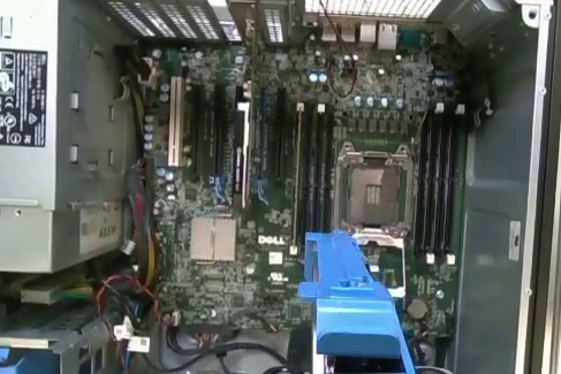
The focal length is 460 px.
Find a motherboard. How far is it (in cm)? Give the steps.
Position in the image: (274, 145)
Edges: (154, 174), (462, 183)
Size in pixels = sqrt((462 - 154)**2 + (183 - 174)**2) = 308 px
Real size ~ 30.9 cm
Depth = focal length * real size / size in pixels = 460 * 30.9 / 308 = 46.1 cm
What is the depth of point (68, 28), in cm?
31.6
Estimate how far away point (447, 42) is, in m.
0.443
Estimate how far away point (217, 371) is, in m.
0.472
